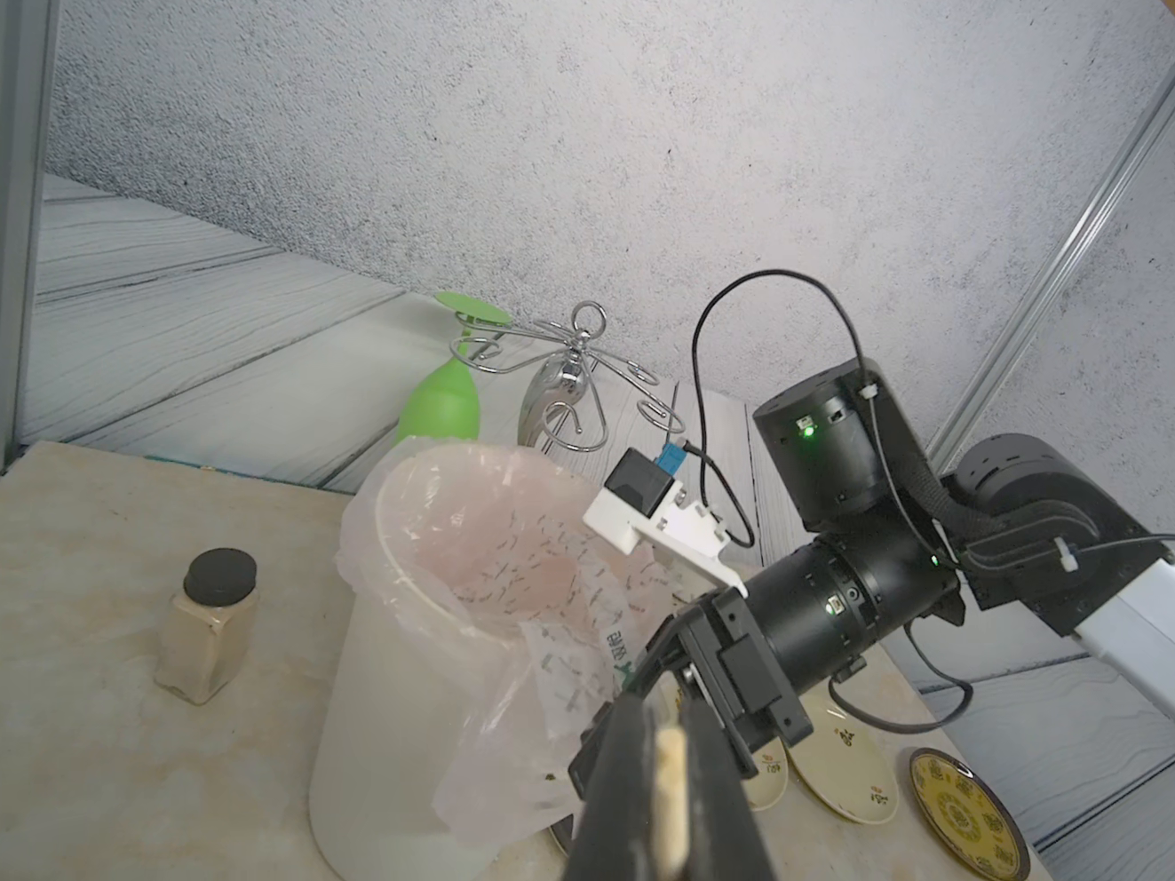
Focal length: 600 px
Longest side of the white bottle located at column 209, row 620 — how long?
about 11.1 centimetres
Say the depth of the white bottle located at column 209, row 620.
about 41.9 centimetres
